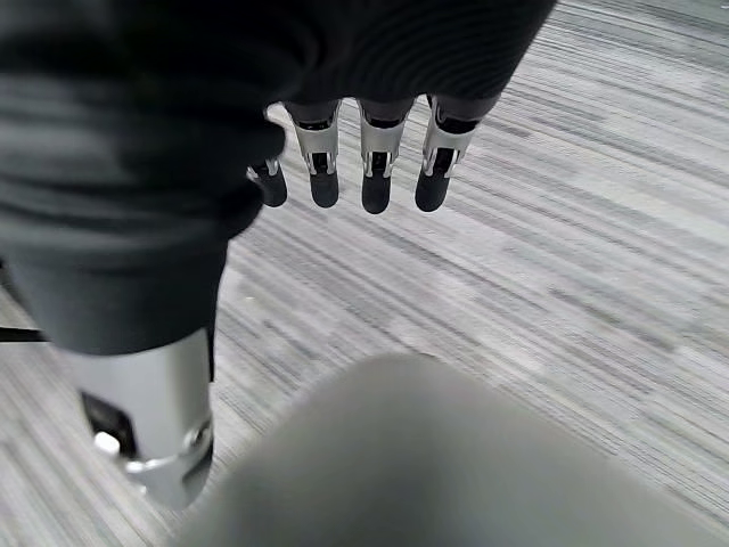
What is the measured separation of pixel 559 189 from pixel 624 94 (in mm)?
173

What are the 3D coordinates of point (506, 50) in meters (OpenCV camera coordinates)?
(0.033, -0.050, 0.075)

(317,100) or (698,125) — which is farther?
(698,125)

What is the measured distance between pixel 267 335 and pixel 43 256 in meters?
0.622

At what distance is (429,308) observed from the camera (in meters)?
0.580

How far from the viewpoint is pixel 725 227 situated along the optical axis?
1.586ft

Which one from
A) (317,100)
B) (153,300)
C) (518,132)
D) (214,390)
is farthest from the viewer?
(214,390)

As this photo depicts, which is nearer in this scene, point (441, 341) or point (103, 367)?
point (103, 367)

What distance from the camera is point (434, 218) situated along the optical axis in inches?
23.70

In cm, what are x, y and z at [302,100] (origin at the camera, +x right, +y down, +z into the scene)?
(-1.1, -4.7, 9.0)

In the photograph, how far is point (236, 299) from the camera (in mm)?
688

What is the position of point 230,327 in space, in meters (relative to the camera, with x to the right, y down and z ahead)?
(-0.221, 0.070, 0.683)

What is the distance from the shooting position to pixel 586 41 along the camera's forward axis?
1.875 ft

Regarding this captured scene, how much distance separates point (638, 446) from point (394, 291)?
389mm

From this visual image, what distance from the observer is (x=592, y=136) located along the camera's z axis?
550 millimetres

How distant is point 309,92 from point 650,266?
0.604 meters

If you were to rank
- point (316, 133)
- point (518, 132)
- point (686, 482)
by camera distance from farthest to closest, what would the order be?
1. point (518, 132)
2. point (686, 482)
3. point (316, 133)

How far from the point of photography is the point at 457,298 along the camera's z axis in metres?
0.571

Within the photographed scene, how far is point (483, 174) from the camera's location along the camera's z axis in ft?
1.935

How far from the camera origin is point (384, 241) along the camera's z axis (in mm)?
619

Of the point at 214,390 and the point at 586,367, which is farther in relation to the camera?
the point at 214,390

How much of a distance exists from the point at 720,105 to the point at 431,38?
0.714m

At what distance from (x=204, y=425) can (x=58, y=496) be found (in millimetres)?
955
